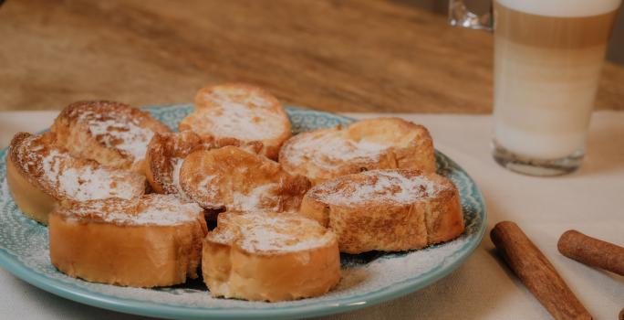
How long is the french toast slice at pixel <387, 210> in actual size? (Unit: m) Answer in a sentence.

In real life, the french toast slice at pixel <387, 210> is about 0.078 m long.

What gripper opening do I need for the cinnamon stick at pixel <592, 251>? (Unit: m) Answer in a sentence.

Measured across, the cinnamon stick at pixel <592, 251> comes to 0.014 m.

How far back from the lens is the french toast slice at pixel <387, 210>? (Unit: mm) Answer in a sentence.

The french toast slice at pixel <387, 210> lies at roughly 635 mm from the camera.

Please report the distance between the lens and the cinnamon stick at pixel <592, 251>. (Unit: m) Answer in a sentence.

Measured from the camera, the cinnamon stick at pixel <592, 251> is 0.668 m away.

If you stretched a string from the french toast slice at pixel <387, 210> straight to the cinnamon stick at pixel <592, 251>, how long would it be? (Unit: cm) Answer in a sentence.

A string stretched from the french toast slice at pixel <387, 210> to the cinnamon stick at pixel <592, 251> would measure 11.3 cm.

